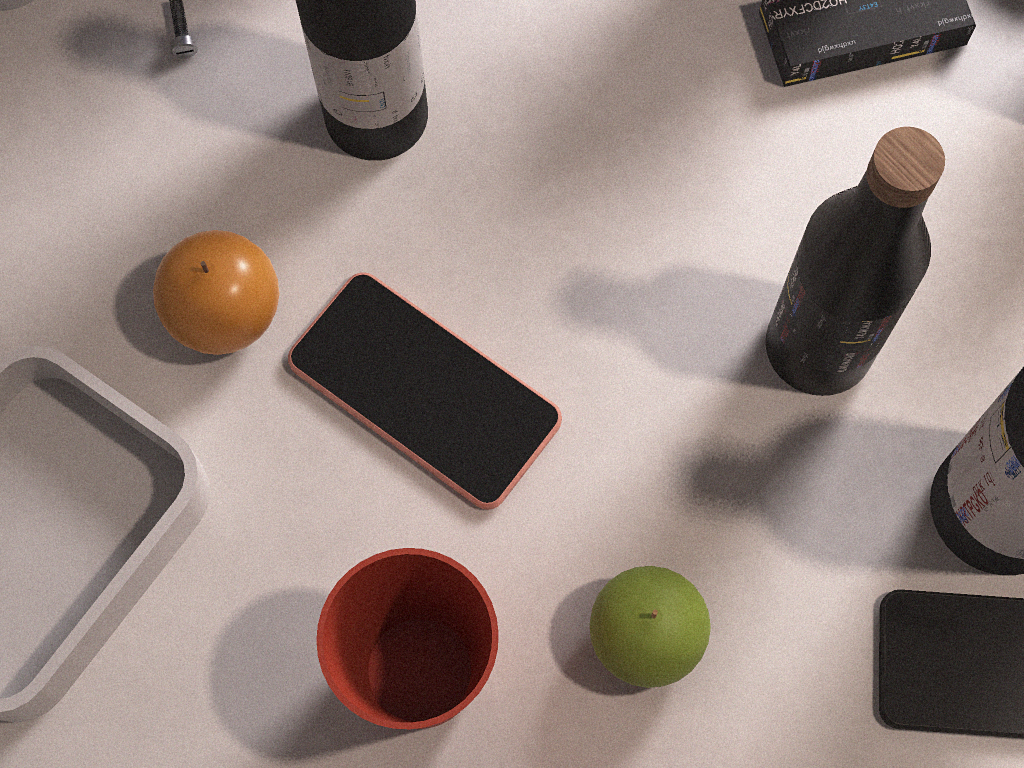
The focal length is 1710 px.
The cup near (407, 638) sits 88.7cm from the camera.
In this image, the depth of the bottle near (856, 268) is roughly 78.5cm.
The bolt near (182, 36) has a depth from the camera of 98.8cm.
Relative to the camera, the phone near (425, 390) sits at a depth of 92.6cm.
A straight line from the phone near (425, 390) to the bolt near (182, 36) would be 25.7cm long.
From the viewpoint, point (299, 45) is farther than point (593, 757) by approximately 13.1cm.
